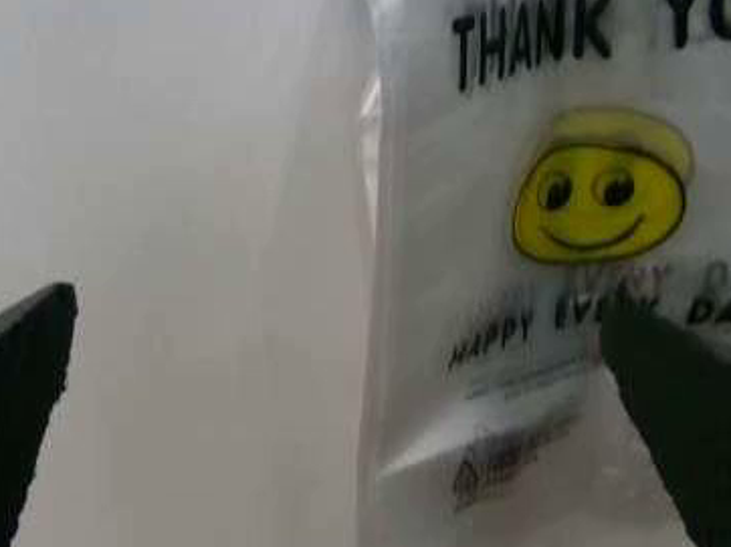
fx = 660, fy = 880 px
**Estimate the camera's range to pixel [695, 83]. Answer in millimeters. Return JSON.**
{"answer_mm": 424}

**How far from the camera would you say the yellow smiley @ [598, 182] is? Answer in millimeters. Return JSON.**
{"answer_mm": 441}

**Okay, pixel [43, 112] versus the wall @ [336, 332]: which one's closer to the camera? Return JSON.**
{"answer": "pixel [43, 112]"}

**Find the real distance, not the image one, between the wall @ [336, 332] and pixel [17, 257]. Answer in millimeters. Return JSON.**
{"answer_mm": 214}

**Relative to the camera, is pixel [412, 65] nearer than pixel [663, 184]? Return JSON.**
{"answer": true}

